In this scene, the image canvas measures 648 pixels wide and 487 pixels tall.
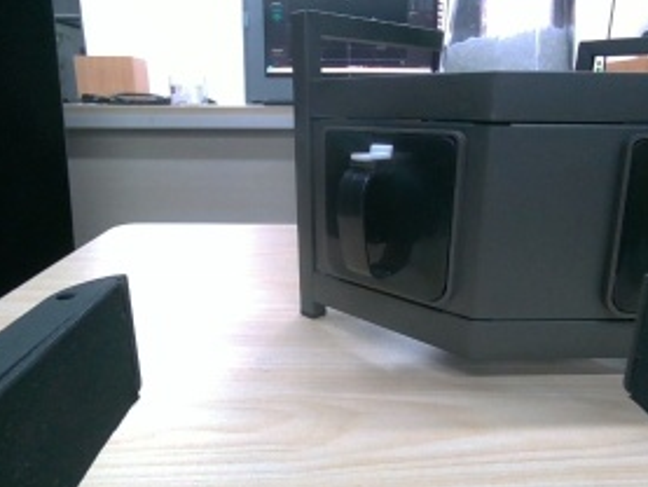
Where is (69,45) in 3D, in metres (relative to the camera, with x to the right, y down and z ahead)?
(-2.134, -1.656, 4.309)

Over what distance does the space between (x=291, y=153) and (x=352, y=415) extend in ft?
4.766

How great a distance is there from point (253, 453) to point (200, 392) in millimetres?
61

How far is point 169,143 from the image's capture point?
64.46 inches

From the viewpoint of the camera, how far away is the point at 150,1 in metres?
3.770

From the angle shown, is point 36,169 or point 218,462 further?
point 36,169

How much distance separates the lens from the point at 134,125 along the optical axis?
1.608m

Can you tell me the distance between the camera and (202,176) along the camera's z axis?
1.668 meters

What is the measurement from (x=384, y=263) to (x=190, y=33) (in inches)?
151.73

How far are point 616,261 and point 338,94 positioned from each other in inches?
7.18

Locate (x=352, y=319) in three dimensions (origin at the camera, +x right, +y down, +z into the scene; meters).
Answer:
(0.020, 0.055, 0.364)

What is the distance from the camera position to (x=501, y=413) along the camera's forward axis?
0.248 m

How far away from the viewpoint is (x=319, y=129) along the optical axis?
325 millimetres

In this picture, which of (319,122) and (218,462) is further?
(319,122)

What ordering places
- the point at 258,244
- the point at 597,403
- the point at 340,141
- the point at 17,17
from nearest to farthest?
the point at 597,403, the point at 340,141, the point at 258,244, the point at 17,17

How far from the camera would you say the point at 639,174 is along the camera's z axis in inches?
9.80

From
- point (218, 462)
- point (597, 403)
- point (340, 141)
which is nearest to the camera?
point (218, 462)

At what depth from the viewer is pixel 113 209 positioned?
1695mm

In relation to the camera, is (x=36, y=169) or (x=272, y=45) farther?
(x=272, y=45)

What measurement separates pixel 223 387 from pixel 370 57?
5.746 ft

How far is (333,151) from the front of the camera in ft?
1.045

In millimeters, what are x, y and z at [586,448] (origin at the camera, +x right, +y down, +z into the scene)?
(116, 90, 219)

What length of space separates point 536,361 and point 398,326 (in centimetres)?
8.5
